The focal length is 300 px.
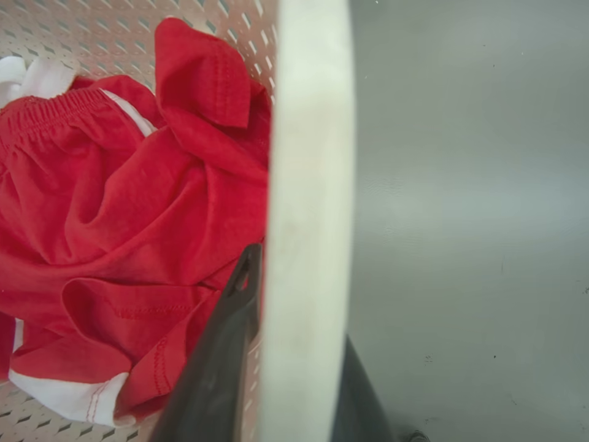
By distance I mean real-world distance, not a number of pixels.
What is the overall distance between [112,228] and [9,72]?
123mm

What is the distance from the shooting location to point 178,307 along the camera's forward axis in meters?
0.143

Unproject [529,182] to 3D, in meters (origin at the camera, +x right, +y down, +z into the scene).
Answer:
(0.244, -0.040, 0.313)

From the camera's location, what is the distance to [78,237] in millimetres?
132

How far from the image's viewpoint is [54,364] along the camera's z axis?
0.138m

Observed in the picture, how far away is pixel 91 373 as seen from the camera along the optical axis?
0.448 feet

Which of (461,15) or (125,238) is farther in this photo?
(461,15)

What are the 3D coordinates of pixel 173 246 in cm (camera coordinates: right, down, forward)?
(-5.8, 1.2, 14.3)

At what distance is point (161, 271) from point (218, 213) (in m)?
0.038

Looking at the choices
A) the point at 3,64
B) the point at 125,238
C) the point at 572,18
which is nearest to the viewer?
the point at 125,238

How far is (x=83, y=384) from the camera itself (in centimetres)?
13.4

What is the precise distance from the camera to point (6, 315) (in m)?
0.159

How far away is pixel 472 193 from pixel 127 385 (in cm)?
33.9

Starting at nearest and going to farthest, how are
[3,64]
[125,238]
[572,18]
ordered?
[125,238] < [3,64] < [572,18]

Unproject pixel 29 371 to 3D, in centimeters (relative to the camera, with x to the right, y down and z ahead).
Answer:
(-13.4, 7.6, 13.8)

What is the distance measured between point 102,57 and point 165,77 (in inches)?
3.00

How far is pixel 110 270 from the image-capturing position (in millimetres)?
135

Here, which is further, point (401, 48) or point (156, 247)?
point (401, 48)

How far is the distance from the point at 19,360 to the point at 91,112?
13.2 cm

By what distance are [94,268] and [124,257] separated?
16 millimetres

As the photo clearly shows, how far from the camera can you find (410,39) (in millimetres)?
326

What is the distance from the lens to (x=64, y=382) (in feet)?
0.440
